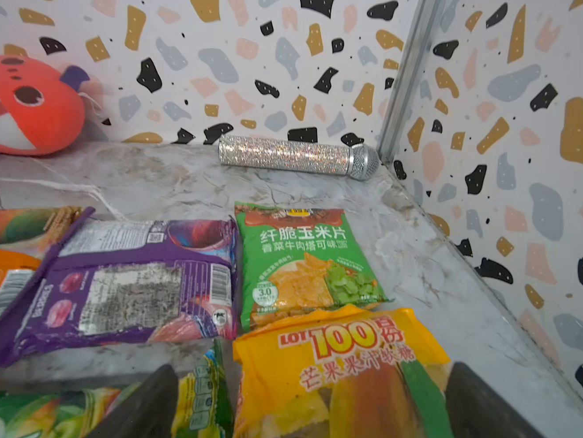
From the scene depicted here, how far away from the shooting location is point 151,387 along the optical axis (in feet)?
0.28

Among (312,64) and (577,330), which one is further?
(312,64)

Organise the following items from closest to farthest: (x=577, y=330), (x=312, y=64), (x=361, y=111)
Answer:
(x=577, y=330) → (x=312, y=64) → (x=361, y=111)

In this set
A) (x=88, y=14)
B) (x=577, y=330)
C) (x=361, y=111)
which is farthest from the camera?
(x=361, y=111)

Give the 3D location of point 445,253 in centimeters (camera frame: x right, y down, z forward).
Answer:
(18.7, 3.9, 34.6)

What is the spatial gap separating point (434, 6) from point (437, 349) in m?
0.47

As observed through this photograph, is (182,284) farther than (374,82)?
No

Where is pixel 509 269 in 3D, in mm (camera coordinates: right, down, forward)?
(275, 60, 355)

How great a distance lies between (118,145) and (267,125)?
226 millimetres

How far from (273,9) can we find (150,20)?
166 millimetres

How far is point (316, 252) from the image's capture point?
11.25 inches

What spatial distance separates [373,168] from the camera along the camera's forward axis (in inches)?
16.83

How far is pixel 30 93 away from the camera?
0.35 meters

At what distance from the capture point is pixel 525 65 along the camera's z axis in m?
0.32

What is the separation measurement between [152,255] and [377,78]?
45.1 cm

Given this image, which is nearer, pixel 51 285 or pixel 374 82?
pixel 51 285

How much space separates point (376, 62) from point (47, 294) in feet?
1.68

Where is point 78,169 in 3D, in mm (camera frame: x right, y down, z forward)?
(-260, -57, 384)

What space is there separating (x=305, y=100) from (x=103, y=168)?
314 millimetres

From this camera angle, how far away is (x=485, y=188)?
38.2 centimetres

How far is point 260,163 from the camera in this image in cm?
42.8

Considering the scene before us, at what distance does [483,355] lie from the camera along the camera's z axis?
0.828ft

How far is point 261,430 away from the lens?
145 millimetres
